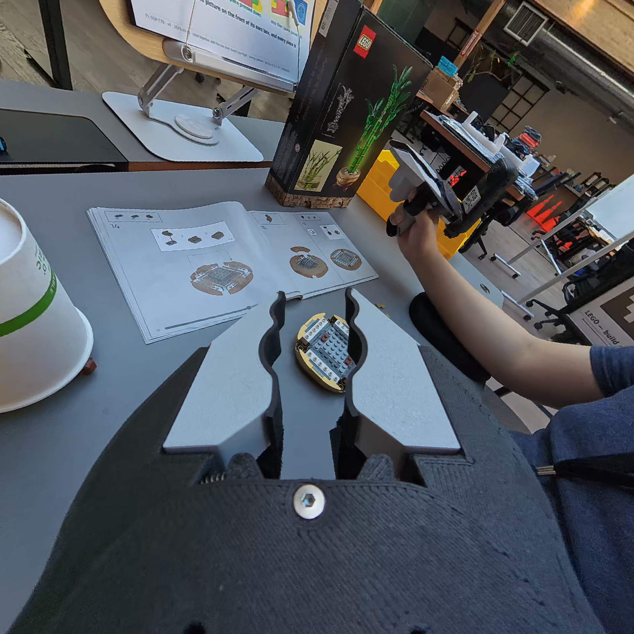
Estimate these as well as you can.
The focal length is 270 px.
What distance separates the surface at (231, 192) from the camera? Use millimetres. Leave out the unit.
431
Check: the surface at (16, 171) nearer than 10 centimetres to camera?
no
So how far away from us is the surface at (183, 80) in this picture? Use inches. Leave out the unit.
86.9
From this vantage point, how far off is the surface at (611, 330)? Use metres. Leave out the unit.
0.707
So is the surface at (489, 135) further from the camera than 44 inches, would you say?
yes
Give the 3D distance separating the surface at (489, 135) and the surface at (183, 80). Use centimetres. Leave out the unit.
240.6
